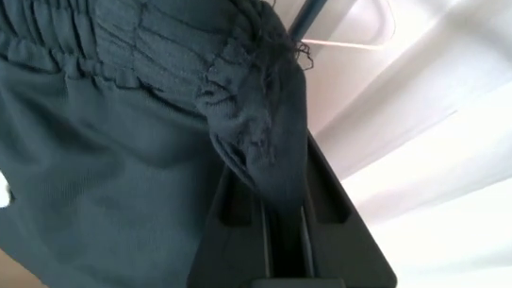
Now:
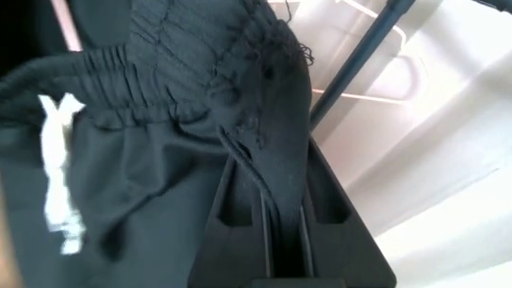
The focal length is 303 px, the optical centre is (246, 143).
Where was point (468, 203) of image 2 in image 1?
[429, 144]
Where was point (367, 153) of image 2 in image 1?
[335, 99]
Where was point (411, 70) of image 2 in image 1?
[378, 10]
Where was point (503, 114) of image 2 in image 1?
[467, 55]
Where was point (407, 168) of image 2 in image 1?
[374, 112]
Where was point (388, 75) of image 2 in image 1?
[355, 16]
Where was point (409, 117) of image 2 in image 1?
[376, 60]
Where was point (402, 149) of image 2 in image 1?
[369, 94]
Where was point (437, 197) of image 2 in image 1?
[400, 140]
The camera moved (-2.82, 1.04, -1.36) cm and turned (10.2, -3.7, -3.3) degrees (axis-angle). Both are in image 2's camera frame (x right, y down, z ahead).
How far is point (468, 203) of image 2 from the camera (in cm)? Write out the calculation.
Match in image 1: (429, 144)
Lens distortion: small
Corrected for the turn = (429, 144) rotated by (-10.2, 3.7, 3.3) degrees = (459, 212)
Shift in x = 459 - 468 = -9 px, too small to triangulate
Estimated depth: about 54.2 cm
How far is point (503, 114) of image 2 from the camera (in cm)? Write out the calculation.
Match in image 1: (467, 55)
Lens distortion: too large to triangulate
Estimated depth: about 45.8 cm
